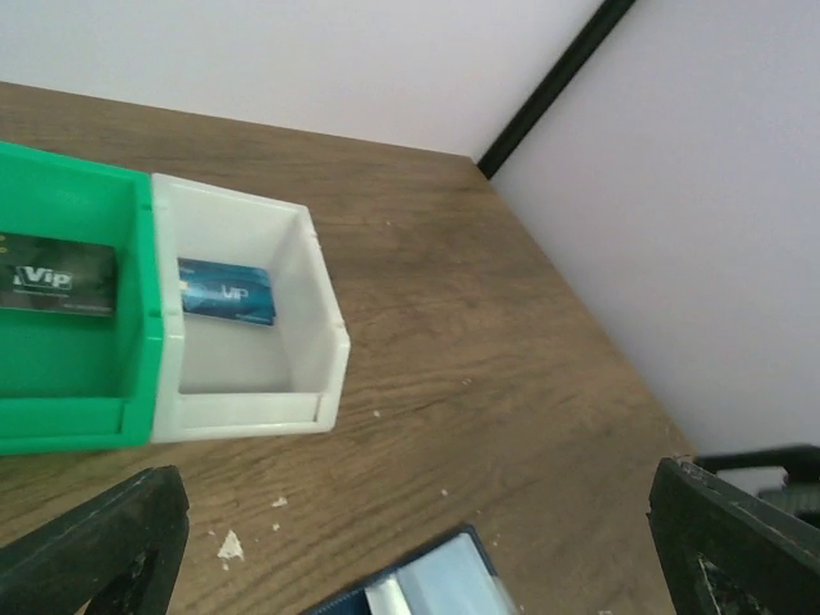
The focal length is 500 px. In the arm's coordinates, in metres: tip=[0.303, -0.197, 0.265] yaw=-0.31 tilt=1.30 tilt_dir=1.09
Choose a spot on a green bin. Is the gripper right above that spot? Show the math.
Green bin: at (78, 374)
Spot straight below the gripper: below the image
Error right in the image ≈ -0.104 m
Error up in the image ≈ 0.158 m
Image right, in the arm's axes = (cos(yaw), sin(yaw)) = (cos(-0.31), sin(-0.31)) = (0.952, -0.305)
Image up, in the arm's axes = (-sin(yaw), cos(yaw)) = (0.305, 0.952)
Move = error right × image right + error up × image up = -0.104 × (0.952, -0.305) + 0.158 × (0.305, 0.952) = (-0.051, 0.182) m
Target = tip + move = (0.303, -0.197) + (-0.051, 0.182) = (0.252, -0.015) m
Length of the move = √((-0.051)² + 0.182²) = 0.189 m
Lined up (within 0.02 m)? 0.189 ≥ 0.02, so no
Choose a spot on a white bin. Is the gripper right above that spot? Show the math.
White bin: at (235, 378)
Spot straight below the gripper: below the image
Error right in the image ≈ -0.011 m
Error up in the image ≈ 0.193 m
Image right, in the arm's axes = (cos(yaw), sin(yaw)) = (cos(-0.31), sin(-0.31)) = (0.952, -0.305)
Image up, in the arm's axes = (-sin(yaw), cos(yaw)) = (0.305, 0.952)
Move = error right × image right + error up × image up = -0.011 × (0.952, -0.305) + 0.193 × (0.305, 0.952) = (0.048, 0.187) m
Target = tip + move = (0.303, -0.197) + (0.048, 0.187) = (0.351, -0.010) m
Length of the move = √(0.048² + 0.187²) = 0.193 m
Lined up (within 0.02 m)? 0.193 ≥ 0.02, so no
